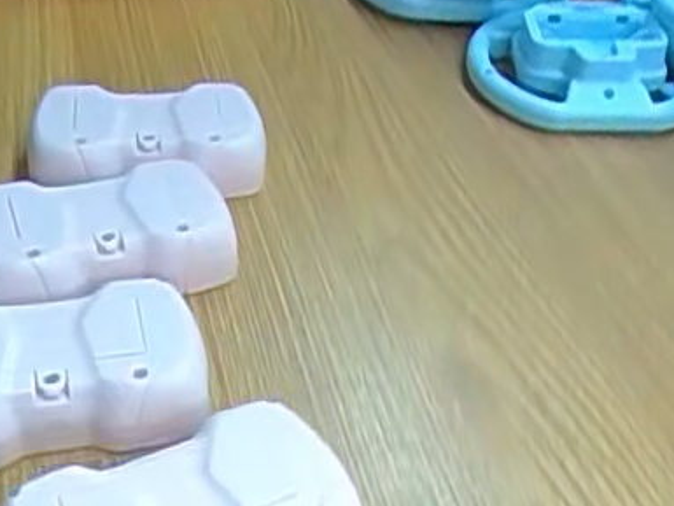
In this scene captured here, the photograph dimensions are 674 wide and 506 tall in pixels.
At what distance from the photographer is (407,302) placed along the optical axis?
0.38 metres

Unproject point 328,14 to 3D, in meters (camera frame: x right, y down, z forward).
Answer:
(-0.005, -0.131, 0.602)

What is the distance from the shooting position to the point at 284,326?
35.9 cm

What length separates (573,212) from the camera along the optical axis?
1.439 ft

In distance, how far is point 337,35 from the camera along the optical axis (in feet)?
1.94

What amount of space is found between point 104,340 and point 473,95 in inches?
10.53

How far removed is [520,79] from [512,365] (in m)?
0.21

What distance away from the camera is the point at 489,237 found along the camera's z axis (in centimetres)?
42.5

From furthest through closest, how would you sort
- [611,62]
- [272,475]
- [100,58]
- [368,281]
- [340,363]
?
[100,58] > [611,62] > [368,281] > [340,363] > [272,475]

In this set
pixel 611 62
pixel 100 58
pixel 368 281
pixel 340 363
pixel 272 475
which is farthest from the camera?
pixel 100 58

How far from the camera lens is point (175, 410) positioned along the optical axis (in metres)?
0.30

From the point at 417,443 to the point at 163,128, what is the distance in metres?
0.17

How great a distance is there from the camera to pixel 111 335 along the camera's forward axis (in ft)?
1.03

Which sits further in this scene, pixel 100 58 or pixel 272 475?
pixel 100 58

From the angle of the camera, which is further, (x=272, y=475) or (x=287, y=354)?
(x=287, y=354)

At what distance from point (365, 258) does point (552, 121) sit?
14.6 cm

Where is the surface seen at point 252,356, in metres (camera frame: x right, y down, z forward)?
(-0.027, 0.033, 0.351)

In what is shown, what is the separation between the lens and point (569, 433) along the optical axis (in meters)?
0.33

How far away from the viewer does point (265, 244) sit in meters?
0.40

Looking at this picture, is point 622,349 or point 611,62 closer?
point 622,349

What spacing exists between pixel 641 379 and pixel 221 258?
14.6cm

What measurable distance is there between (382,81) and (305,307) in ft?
0.64

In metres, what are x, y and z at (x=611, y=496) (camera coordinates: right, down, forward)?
(0.079, 0.070, 0.313)
